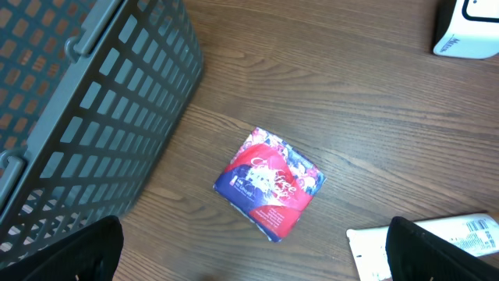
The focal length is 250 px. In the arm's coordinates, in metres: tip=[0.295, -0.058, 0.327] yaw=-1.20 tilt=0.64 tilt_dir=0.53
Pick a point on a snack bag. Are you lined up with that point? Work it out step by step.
Snack bag: pixel (269, 183)
Spot straight below the gripper: (271, 197)
Error right in the image ≈ -0.003 m
Error up in the image ≈ 0.020 m
Image right, in the arm's axes = (cos(yaw), sin(yaw)) = (cos(-1.20), sin(-1.20)) = (0.362, -0.932)
Image up, in the arm's axes = (-sin(yaw), cos(yaw)) = (0.932, 0.362)
Move = error right × image right + error up × image up = -0.003 × (0.362, -0.932) + 0.020 × (0.932, 0.362) = (0.018, 0.010) m
Target = tip + move = (0.295, -0.058) + (0.018, 0.010) = (0.313, -0.048) m
Distance to move = √(0.018² + 0.010²) = 0.021 m
Lined up (within 0.02 m)? 0.021 ≥ 0.02, so no
